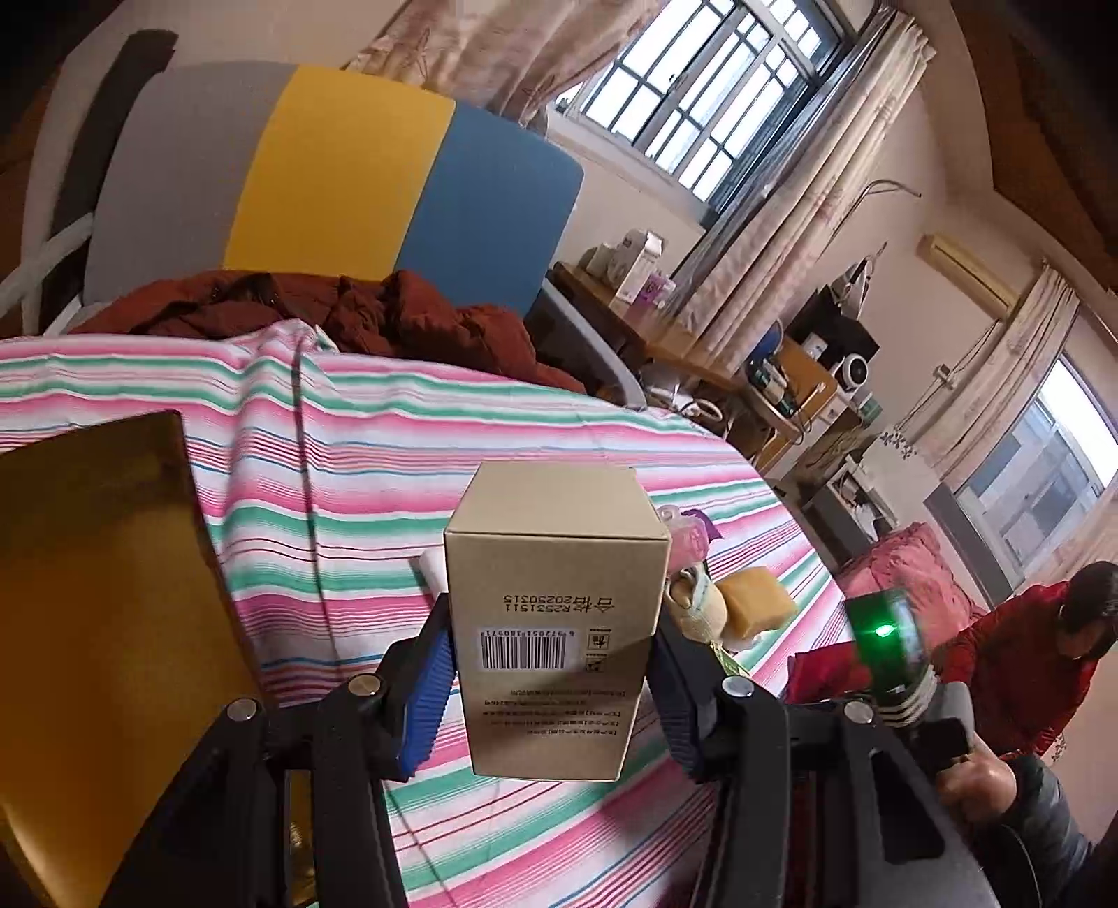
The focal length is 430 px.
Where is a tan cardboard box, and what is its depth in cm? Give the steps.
Location: (552, 614)
Edges: (452, 620), (657, 620)
Span in pixels = 657 - 452 = 205 px
Actual span: about 5.0 cm
Distance = focal length * actual span / span in pixels = 430 * 5.0 / 205 = 10.5 cm
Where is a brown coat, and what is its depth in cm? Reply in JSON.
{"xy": [335, 314], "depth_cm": 64.4}
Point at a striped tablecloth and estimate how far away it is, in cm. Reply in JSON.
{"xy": [349, 475], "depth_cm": 31.1}
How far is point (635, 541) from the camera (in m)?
0.094
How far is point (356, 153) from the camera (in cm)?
60.1
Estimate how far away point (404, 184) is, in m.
0.693
